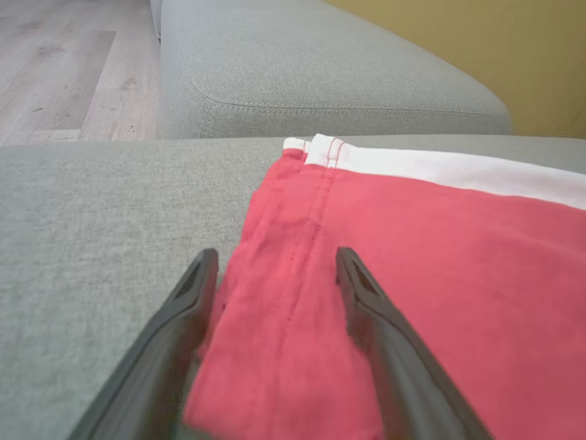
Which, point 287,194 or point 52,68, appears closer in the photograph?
point 287,194

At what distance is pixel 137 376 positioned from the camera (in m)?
0.057

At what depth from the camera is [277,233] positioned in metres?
0.115

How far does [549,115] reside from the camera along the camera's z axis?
53.3 cm

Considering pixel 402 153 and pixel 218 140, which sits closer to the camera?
pixel 402 153

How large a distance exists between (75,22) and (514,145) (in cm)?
232.6

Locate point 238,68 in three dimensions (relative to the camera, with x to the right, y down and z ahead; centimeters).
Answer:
(-7.0, -19.4, 38.6)

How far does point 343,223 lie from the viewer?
128mm

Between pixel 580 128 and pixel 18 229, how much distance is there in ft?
2.414

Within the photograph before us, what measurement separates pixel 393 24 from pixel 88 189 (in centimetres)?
96.8

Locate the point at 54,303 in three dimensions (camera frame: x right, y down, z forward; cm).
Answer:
(-7.4, 2.6, 8.7)

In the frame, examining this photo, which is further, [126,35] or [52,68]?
[126,35]

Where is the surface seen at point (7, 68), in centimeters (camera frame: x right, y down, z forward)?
(-113.0, -60.6, 109.4)

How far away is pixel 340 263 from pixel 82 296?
8.4cm

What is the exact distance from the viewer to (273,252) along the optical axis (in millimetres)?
108

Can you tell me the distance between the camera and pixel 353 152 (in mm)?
172

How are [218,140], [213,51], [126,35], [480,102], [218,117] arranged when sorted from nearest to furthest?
1. [218,140]
2. [218,117]
3. [213,51]
4. [480,102]
5. [126,35]

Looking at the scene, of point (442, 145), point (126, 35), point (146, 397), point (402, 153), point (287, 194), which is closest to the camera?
point (146, 397)

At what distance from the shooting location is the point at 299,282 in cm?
10.0

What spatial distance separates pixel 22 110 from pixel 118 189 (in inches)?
44.44

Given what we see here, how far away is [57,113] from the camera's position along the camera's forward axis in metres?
0.901

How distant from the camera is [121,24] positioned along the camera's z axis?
5.787ft

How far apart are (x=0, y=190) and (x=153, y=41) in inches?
73.05
